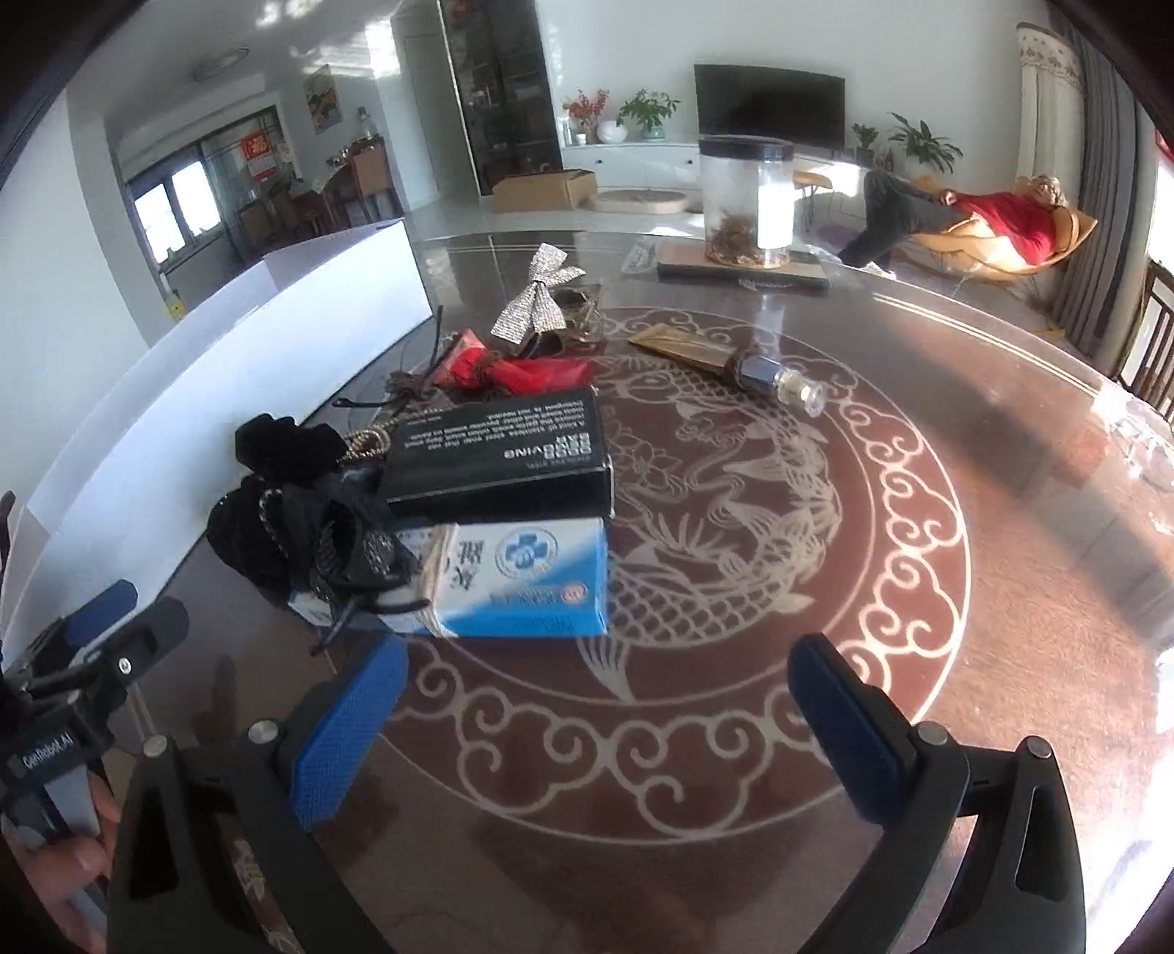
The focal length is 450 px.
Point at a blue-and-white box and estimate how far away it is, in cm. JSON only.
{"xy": [529, 579], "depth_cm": 15.9}
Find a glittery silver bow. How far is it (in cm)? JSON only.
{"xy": [531, 296], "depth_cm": 26.7}
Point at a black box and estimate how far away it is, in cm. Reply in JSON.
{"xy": [507, 456], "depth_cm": 18.7}
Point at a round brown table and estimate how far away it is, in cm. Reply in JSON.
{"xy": [916, 529], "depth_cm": 17.6}
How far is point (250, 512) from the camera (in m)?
0.178
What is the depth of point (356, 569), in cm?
14.4
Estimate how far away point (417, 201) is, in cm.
337.4
